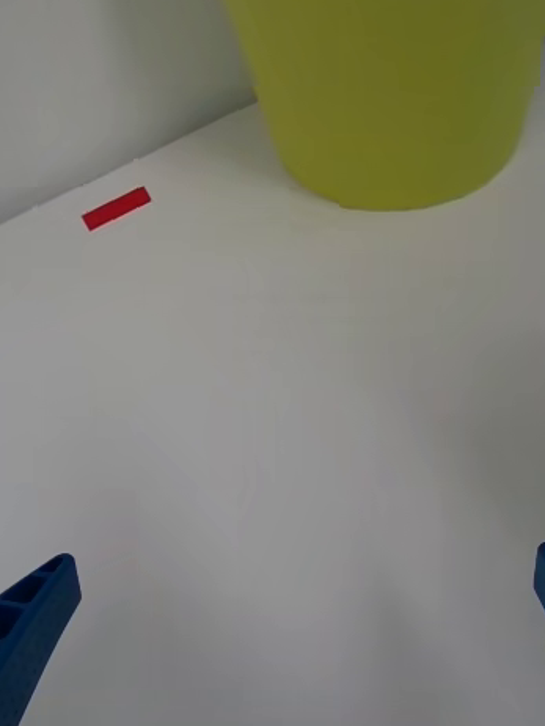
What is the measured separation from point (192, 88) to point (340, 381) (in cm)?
25.3

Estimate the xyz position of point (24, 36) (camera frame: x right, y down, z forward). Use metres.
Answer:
(-0.145, -0.191, 0.380)

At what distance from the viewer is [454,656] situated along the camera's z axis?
229 millimetres

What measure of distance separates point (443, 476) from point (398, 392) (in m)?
0.050

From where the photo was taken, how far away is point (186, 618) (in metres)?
0.263

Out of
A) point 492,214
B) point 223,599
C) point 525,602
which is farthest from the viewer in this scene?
point 492,214

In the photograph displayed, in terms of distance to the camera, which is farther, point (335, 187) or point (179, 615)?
point (335, 187)

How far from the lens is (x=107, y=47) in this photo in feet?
1.314

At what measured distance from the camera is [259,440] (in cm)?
30.4

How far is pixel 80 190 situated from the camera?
44.7 centimetres

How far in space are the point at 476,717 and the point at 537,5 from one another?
1.044 feet

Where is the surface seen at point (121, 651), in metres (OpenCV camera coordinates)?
(-0.064, 0.123, 0.261)

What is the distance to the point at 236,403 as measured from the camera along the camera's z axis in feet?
1.048

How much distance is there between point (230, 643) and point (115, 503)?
0.299 ft

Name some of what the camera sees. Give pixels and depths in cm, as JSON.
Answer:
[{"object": "light green bin", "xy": [393, 27], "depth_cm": 27.4}]

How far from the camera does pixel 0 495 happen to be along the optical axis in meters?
0.322

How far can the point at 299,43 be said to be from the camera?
0.966 ft

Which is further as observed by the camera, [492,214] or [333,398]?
[492,214]
